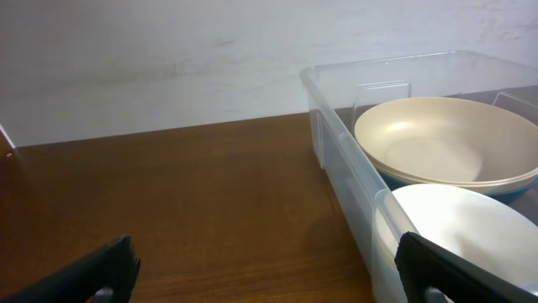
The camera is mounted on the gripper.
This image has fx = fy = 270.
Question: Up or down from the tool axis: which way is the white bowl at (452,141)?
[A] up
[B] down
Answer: B

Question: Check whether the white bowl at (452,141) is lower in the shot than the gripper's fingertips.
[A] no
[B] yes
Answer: A

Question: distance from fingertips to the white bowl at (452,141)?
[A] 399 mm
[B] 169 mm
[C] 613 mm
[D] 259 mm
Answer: A

